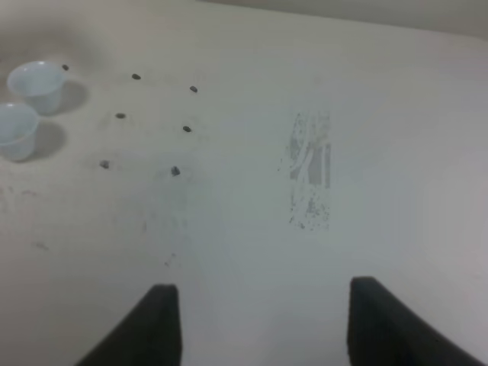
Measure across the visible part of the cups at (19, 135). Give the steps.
True span ≈ 5.8 cm
Endpoints: (19, 103), (19, 160)
Apparent span = 160 − 103 = 57 px
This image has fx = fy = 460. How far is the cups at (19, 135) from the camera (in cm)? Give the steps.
Distance = focal length × true span ÷ apparent span = 460 × 5.8 ÷ 57 = 46.8 cm
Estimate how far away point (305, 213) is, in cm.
45.8
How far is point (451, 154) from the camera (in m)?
0.53
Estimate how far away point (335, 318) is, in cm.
39.0
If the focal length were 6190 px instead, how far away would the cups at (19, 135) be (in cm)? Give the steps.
Distance = focal length × true span ÷ apparent span = 6190 × 5.8 ÷ 57 = 629.9 cm
